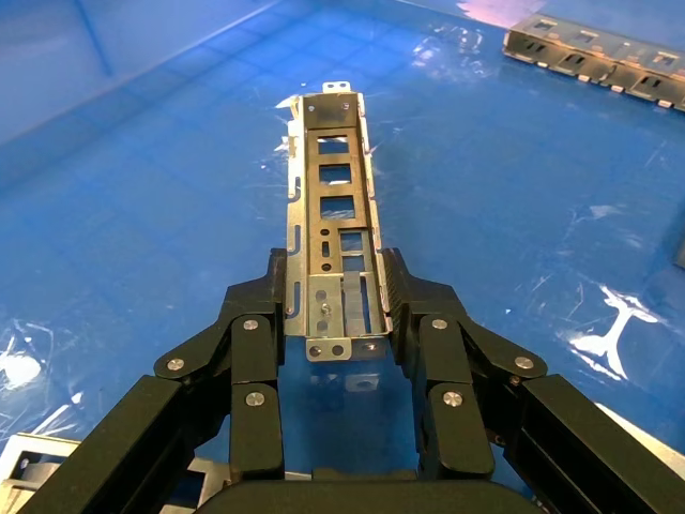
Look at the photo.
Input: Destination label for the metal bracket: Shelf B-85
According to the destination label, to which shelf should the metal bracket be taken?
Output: Shelf B-85
Input: Estimate the real-world distance between the bin floor at [69, 213] and the surface at [297, 285]. Answer in a sentence.
Output: Measured in 3D, the distance from the bin floor at [69, 213] to the surface at [297, 285] is 0.120 m.
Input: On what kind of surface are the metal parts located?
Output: The metal parts are located on a shiny blue surface that appears to be covered with clear plastic.
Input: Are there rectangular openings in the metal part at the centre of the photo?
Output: Yes, the metal part has several rectangular openings.
Input: Find the distance between the surface at [378, 123] and the camera. Answer in a sentence.
Output: The distance between the lens and the surface at [378, 123] is 0.238 m.
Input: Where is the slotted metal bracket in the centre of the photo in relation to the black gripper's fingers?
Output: The lower end of the bracket is between the two fingers of the black gripper.
